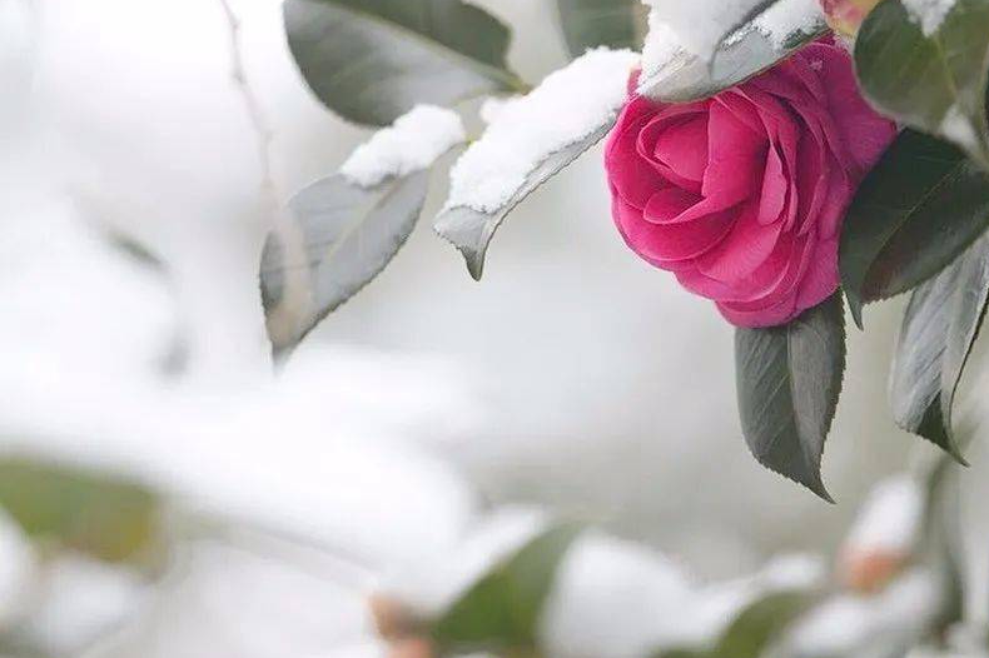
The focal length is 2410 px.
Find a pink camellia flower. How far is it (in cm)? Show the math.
Location: (749, 184)
Opposite edges: (646, 259), (859, 96)
Apparent size = √((859 - 646)² + (259 - 96)²) = 268 px
True size ≈ 6.6 cm
Depth = focal length × true size / apparent size = 2410 × 6.6 / 268 = 59.4 cm
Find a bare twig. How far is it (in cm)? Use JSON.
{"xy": [227, 10], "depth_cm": 62.6}
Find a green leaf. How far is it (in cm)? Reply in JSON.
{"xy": [938, 194], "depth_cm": 57.5}
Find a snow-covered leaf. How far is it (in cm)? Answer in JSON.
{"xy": [943, 337], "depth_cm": 59.7}
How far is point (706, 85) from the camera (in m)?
0.567
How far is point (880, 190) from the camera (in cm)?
58.0
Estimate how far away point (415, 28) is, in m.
0.742
